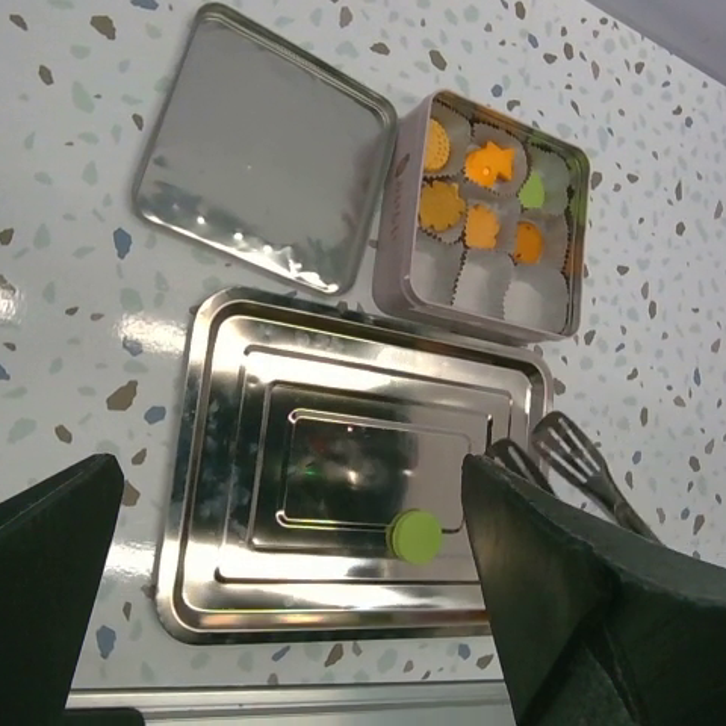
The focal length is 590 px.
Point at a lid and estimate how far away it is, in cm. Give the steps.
Location: (269, 155)
Edges: (164, 108), (379, 188)
Size in pixels = sqrt((379 - 164)^2 + (188 - 108)^2) = 229 px
True size ≈ 18.4 cm
Distance from the camera = focal length * true size / size in pixels = 590 * 18.4 / 229 = 47.4 cm
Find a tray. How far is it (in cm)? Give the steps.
Location: (330, 422)
Edges: (331, 636), (376, 318)
Size in pixels = sqrt((376 - 331)^2 + (636 - 318)^2) = 321 px
True size ≈ 25.4 cm
Distance from the camera = focal length * true size / size in pixels = 590 * 25.4 / 321 = 46.7 cm
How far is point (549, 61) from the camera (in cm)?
60.6
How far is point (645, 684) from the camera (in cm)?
6.7
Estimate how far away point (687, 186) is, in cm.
68.8
